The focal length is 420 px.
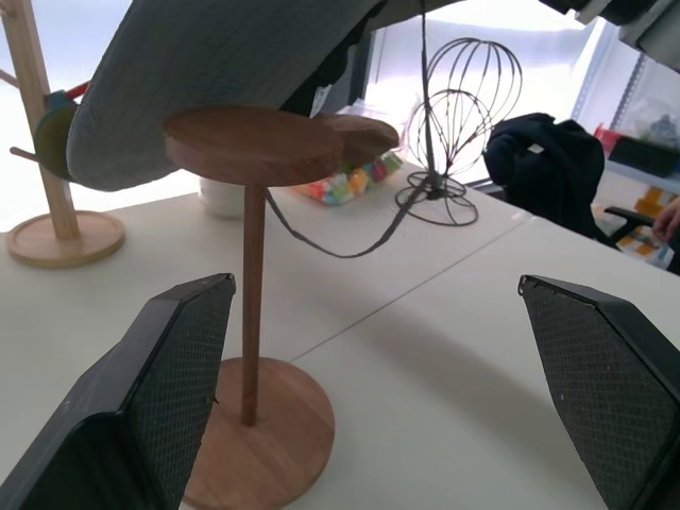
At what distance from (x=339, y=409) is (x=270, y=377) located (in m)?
0.07

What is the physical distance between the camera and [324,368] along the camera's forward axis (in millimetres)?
395

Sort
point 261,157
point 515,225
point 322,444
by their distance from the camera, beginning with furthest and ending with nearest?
1. point 515,225
2. point 322,444
3. point 261,157

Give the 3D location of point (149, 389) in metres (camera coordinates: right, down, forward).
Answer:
(-0.028, 0.020, 0.061)

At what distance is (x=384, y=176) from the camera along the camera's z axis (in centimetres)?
77.6

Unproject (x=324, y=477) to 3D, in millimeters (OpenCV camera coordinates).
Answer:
(-11, 164, 306)

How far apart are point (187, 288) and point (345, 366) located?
0.33m

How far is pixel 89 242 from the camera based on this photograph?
0.50 metres

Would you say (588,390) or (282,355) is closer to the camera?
(588,390)

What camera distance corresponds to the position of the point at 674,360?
0.207 feet

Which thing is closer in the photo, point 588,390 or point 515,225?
point 588,390

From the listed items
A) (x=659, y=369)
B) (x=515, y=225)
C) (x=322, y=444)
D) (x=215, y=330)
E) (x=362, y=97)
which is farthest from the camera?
(x=362, y=97)

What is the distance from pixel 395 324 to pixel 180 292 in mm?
397

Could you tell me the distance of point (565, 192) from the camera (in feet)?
3.47

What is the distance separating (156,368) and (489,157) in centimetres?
115.4

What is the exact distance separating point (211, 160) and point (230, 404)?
0.753 feet

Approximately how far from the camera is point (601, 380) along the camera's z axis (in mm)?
73

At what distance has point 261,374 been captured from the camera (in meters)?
0.36

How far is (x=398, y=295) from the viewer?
50.9cm

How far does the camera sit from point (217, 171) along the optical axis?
167 mm

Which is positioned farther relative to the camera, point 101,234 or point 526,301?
point 101,234

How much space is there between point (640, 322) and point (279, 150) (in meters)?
0.14

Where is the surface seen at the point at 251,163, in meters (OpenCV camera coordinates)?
(-0.034, -0.036, 0.165)
